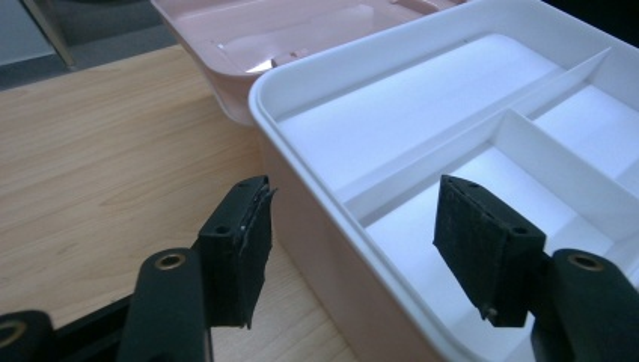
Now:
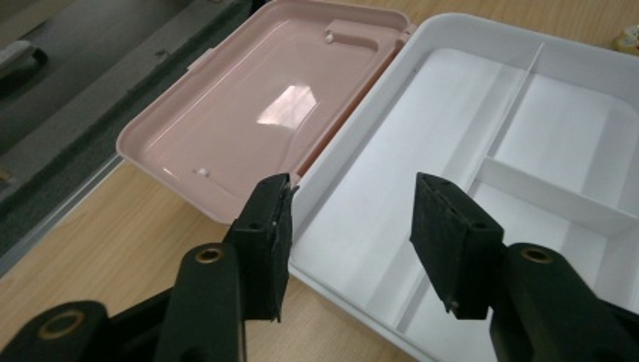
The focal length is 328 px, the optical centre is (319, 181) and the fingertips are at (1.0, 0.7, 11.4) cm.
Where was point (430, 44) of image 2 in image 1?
[491, 24]
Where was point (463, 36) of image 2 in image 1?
[527, 26]
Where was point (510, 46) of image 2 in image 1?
[573, 46]
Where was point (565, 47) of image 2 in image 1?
[632, 57]
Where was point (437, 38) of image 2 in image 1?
[501, 19]
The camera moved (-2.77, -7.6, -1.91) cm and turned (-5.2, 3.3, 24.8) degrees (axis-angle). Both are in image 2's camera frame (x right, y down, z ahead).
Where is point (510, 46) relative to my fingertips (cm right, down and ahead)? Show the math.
In image 1: (573, 46)
Lens distortion: small
Without the rotation = (573, 46) rotated by (5.2, -3.3, -24.8) degrees = (471, -78)
Shift in y = -78 - 46 = -124 px
Pixels from centre = -78 - 181 = -259 px
Depth = (focal length * move down - pixels from centre * move ahead) / shift = (328 * (-7.6) - (-259) * (-1.91)) / (-124) = (-2492.8 - 494.69) / (-124) = -2987.49 / (-124) = 24.1 cm
Right of the camera ~ 14.2 cm
Down from the camera ~ -10.0 cm
Offset = (right, down, depth) - fingertips = (14.2, -10.0, 24.1) - (1.0, 0.7, 11.4) = (13.2, -10.7, 12.7) cm
Between the fingers? no
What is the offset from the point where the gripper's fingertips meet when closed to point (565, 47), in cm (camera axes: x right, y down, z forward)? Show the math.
In image 1: (632, 57)
Lens distortion: small
Without the rotation = (632, 57) rotated by (5.2, -3.3, -24.8) degrees = (528, -90)
Shift in y = -90 - 47 = -137 px
Pixels from centre = -90 - 181 = -271 px
Depth = (focal length * move down - pixels from centre * move ahead) / shift = (328 * (-7.6) - (-271) * (-1.91)) / (-137) = (-2492.8 - 517.61) / (-137) = -3010.41 / (-137) = 22.0 cm
Right of the camera ~ 16.7 cm
Down from the camera ~ -9.1 cm
Offset = (right, down, depth) - fingertips = (16.7, -9.1, 22.0) - (1.0, 0.7, 11.4) = (15.7, -9.8, 10.6) cm
Between the fingers? no
